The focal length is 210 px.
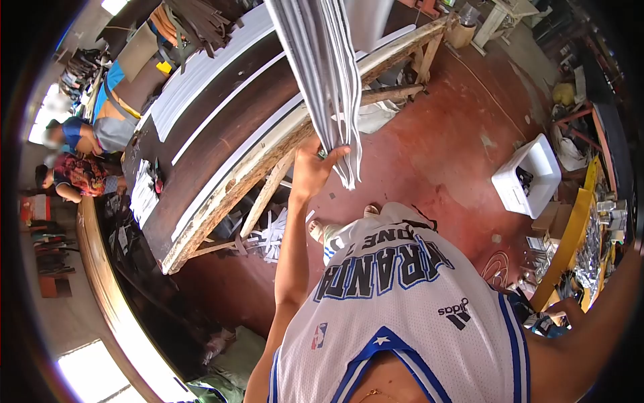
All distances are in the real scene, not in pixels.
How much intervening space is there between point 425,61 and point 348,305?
1.339 m

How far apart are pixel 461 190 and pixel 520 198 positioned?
48.7cm

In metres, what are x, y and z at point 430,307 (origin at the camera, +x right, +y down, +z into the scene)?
(0.105, 0.113, 0.184)

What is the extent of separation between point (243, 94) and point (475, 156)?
5.335 feet

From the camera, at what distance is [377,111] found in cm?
122.0

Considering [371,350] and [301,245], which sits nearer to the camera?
[371,350]

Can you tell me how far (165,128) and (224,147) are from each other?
378mm

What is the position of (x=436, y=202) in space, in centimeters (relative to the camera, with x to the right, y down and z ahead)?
(74.1, 0.1, 135.1)

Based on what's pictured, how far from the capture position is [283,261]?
38.1 cm

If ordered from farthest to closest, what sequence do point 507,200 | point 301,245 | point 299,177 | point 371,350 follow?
1. point 507,200
2. point 301,245
3. point 299,177
4. point 371,350

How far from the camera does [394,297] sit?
0.227m

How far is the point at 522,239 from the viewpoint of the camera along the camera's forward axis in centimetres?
126.7

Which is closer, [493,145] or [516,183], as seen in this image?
[516,183]

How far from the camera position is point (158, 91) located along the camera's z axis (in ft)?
2.034

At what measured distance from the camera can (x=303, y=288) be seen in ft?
1.288

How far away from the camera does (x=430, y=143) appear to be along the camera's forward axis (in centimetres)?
136.0

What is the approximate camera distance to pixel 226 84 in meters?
0.637

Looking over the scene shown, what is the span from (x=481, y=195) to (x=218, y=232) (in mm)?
2076

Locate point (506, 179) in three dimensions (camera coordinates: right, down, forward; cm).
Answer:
(124.7, -16.2, 109.5)

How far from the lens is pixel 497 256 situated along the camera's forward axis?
1.268 m

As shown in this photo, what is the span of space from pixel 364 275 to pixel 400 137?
51.36 inches

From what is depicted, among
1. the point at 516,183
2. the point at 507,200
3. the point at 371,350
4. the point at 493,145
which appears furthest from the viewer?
the point at 493,145

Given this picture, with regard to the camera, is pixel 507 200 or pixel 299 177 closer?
pixel 299 177
